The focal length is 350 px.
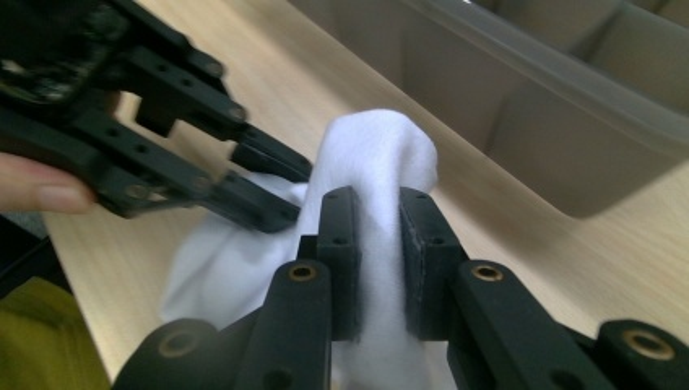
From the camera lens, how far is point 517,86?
128 millimetres

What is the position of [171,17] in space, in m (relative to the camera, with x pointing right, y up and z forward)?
(-0.135, 0.139, 0.275)

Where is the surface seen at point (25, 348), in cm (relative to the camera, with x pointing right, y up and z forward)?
(-20.0, -9.7, 22.1)

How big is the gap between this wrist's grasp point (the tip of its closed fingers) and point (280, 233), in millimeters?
56

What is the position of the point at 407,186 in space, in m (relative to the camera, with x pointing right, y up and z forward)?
(0.019, 0.002, 0.104)

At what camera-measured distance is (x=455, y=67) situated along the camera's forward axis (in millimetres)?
150

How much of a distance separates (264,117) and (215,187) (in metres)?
0.089

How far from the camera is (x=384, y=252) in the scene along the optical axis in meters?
0.086

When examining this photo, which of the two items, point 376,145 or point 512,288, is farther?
point 376,145

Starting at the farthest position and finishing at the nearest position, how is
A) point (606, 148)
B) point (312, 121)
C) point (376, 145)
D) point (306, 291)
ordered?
point (312, 121)
point (606, 148)
point (376, 145)
point (306, 291)

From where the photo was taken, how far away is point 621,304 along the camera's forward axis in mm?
145

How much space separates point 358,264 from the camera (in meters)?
0.078

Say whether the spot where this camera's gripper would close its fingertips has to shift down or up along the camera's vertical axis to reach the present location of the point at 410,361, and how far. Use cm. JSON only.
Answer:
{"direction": "down", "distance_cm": 3.2}

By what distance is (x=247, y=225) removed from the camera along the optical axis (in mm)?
151

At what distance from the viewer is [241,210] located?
14.3 centimetres

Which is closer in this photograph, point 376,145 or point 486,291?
point 486,291

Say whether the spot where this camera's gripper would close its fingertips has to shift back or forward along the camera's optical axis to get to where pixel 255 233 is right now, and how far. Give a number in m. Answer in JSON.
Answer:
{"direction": "forward", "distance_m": 0.048}

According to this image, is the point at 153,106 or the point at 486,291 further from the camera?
the point at 153,106

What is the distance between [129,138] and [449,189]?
0.140 meters

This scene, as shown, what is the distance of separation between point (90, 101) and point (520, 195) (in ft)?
0.608

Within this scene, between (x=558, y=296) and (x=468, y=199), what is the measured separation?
56 millimetres

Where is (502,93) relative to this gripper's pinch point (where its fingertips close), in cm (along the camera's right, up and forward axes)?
(5.3, 4.6, 2.5)

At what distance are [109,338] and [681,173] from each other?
282mm

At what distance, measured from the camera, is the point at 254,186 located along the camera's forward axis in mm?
146

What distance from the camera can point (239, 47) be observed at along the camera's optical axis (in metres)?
0.248

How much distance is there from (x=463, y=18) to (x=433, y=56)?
0.037 m

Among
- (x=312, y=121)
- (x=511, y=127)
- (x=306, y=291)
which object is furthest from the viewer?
(x=312, y=121)
